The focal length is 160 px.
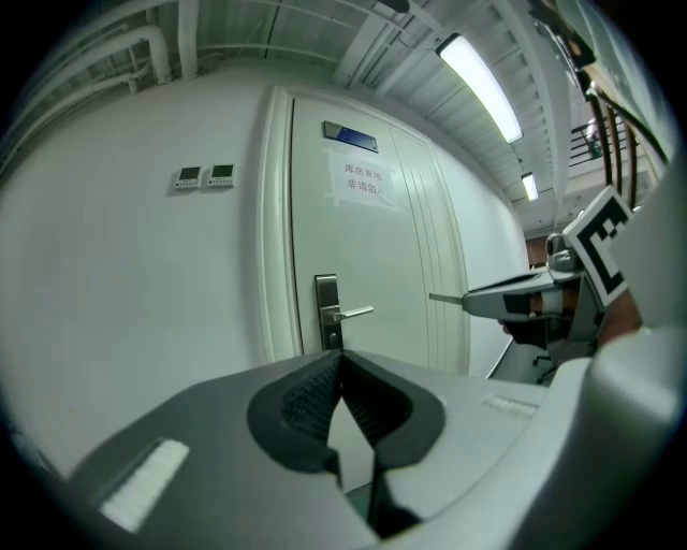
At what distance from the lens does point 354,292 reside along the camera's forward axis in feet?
1.74

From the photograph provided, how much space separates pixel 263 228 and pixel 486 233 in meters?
1.75

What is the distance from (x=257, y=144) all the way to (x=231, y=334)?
2.009 feet

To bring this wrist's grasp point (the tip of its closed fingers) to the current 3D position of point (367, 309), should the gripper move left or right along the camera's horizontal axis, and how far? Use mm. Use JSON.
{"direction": "right", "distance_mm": 63}

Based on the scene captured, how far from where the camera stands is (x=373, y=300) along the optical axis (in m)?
0.56

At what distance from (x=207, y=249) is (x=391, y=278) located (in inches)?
23.91

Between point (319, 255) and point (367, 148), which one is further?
point (367, 148)

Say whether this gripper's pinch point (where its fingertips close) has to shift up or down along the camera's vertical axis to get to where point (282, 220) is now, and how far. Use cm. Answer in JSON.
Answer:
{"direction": "up", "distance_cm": 21.5}

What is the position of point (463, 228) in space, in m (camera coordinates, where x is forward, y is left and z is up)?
(0.958, -0.829, 0.321)

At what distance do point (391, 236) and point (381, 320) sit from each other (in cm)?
33.2

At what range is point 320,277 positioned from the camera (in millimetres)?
480

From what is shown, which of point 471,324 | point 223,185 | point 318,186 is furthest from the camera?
point 471,324

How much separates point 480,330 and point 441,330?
51.4cm

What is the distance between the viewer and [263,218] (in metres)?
0.42

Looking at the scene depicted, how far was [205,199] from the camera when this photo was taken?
361 millimetres

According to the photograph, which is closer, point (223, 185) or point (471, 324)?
point (223, 185)

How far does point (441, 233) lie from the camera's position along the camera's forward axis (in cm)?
81.0

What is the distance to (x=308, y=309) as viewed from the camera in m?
0.46

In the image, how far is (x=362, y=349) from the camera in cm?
52.1

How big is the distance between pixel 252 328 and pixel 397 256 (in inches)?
22.28

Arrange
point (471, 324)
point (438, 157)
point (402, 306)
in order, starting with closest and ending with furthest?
1. point (402, 306)
2. point (471, 324)
3. point (438, 157)

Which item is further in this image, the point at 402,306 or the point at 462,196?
the point at 462,196

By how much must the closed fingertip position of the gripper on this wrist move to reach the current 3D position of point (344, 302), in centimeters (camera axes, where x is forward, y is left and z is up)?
(40.2, 0.7, -3.6)

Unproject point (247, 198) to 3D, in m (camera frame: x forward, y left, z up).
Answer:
(0.415, 0.286, 0.227)

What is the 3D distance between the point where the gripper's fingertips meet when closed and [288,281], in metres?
0.38

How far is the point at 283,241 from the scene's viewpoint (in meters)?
0.45

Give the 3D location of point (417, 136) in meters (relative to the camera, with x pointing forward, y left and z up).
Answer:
(0.876, -0.512, 0.963)
